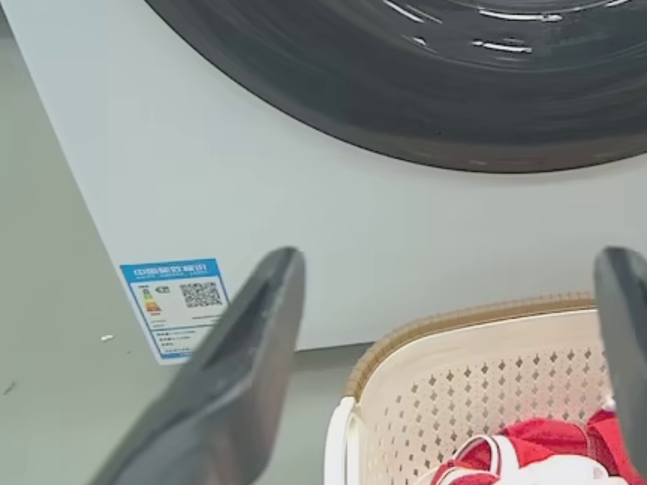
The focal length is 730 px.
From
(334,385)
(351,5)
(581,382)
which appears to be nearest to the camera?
(351,5)

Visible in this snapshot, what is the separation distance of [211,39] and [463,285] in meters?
0.278

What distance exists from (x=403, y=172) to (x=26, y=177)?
56.1 centimetres

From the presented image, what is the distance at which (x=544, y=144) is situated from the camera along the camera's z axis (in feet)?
1.516

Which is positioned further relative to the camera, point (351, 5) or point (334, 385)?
point (334, 385)

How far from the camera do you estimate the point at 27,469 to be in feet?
1.983

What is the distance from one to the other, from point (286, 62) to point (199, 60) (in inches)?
2.33

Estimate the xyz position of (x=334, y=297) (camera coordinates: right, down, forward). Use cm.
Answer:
(1.1, 4.5, 60.0)

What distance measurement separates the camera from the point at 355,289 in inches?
23.32

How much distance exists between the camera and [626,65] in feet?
1.421

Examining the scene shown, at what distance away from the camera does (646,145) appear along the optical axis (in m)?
0.462

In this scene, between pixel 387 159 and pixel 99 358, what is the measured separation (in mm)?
337

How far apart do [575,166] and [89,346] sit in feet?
1.506

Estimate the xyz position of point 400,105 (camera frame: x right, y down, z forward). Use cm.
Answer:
(4.8, -8.4, 45.0)

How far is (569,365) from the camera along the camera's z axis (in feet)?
1.645

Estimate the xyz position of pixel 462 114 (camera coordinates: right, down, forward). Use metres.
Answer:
(0.087, -0.080, 0.452)

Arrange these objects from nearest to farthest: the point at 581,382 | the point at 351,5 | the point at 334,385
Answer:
the point at 351,5
the point at 581,382
the point at 334,385

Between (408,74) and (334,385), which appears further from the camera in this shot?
(334,385)

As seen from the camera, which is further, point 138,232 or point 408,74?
point 138,232

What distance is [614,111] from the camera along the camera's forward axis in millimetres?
445

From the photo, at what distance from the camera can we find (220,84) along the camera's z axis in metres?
0.472

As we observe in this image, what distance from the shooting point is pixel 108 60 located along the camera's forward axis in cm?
46.6

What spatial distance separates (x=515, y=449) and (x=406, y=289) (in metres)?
0.158
